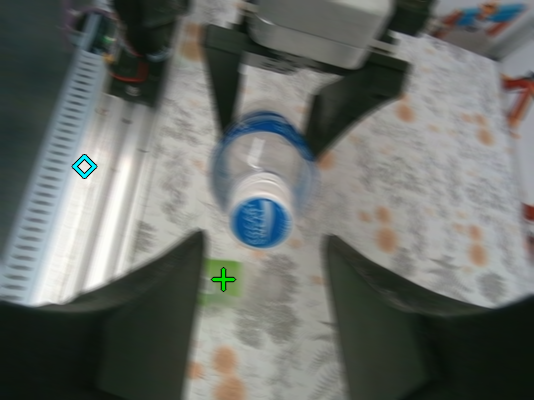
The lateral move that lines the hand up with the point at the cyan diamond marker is twenty-four centimetres left.
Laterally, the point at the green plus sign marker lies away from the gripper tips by five centimetres left.
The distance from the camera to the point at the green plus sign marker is thirty-eight centimetres.
